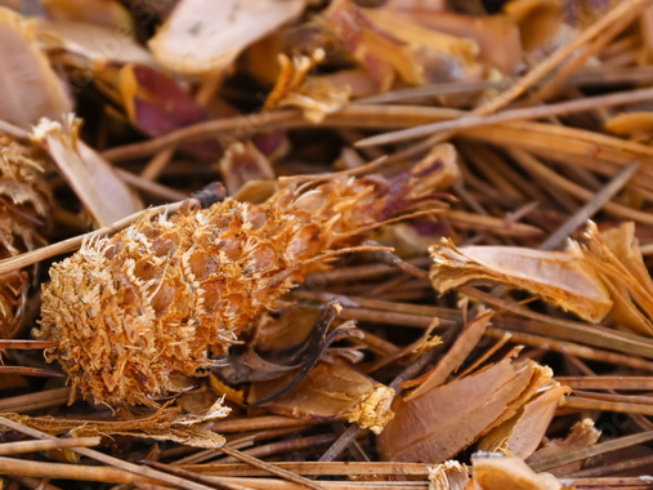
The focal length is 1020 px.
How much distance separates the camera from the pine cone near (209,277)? around 116 mm
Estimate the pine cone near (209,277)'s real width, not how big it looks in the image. around 16 mm
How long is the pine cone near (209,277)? around 51 mm
